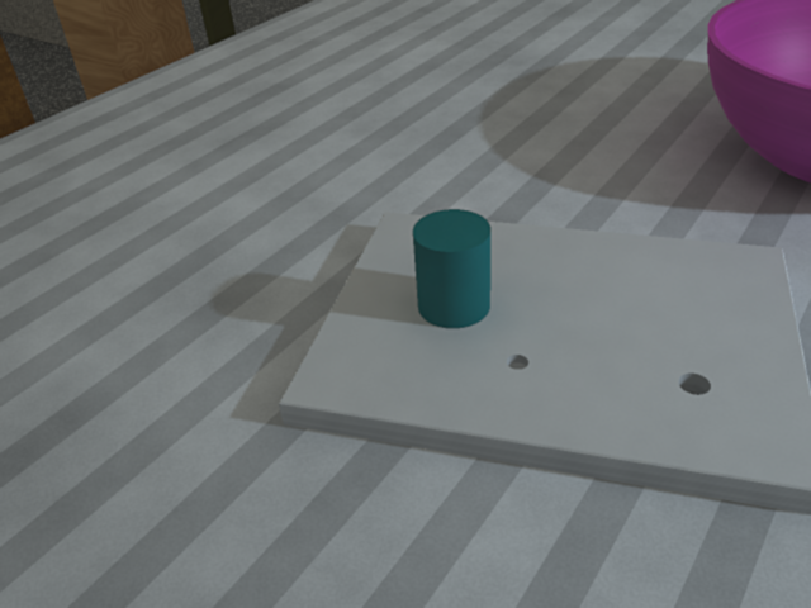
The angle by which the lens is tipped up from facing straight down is 52°.
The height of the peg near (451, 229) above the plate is 32 millimetres.
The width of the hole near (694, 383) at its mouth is 9 millimetres.
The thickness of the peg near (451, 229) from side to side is 26 millimetres.
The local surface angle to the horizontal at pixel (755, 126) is 63°.
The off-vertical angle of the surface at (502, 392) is 90°.
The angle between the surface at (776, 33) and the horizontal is 70°.
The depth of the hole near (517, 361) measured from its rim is 4 millimetres.
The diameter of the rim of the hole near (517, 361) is 7 millimetres.
